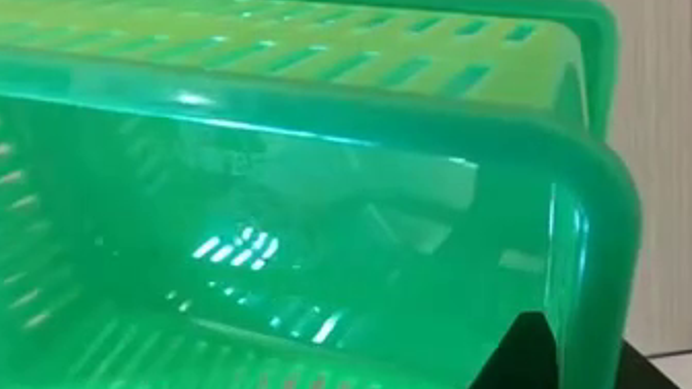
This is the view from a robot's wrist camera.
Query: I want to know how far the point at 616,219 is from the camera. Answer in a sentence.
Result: The point at 616,219 sits 61 millimeters from the camera.
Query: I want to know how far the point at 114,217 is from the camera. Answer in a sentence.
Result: The point at 114,217 sits 213 millimeters from the camera.
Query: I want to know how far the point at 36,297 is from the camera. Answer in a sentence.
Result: The point at 36,297 sits 206 millimeters from the camera.
